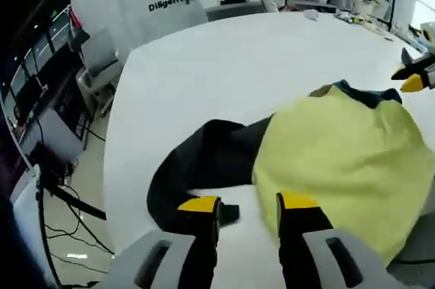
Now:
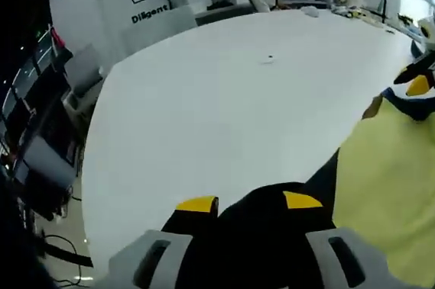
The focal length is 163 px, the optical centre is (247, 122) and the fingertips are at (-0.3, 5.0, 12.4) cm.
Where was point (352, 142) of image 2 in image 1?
[290, 112]
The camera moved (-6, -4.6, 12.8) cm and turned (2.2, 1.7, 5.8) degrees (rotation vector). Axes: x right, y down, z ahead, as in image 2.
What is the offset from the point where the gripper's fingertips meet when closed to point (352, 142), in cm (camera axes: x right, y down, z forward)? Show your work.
Same point in image 1: (290, 112)
Lens distortion: too large to triangulate
Estimated depth ≈ 17.5 cm
Right of the camera ≈ 13.4 cm
Down from the camera ≈ 2.6 cm
Offset = (right, down, depth) − fingertips = (13.4, 2.6, 17.5) − (-0.3, 5.0, 12.4) = (13.7, -2.4, 5.1) cm
Between the fingers? no
